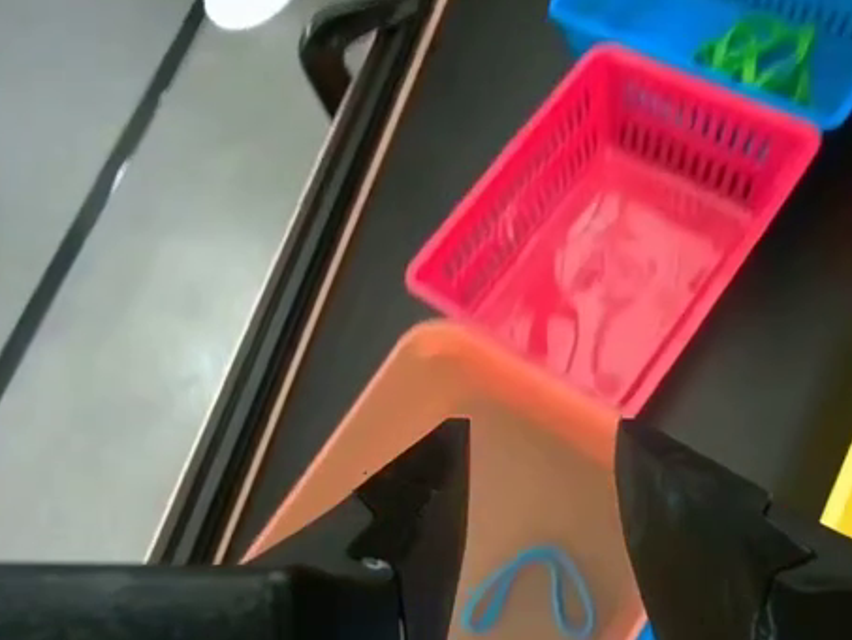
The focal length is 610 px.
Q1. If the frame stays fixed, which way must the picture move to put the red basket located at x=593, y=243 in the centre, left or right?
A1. Left.

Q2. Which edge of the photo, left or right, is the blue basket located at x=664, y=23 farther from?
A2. Left.

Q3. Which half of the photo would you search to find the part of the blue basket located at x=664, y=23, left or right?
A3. Right.

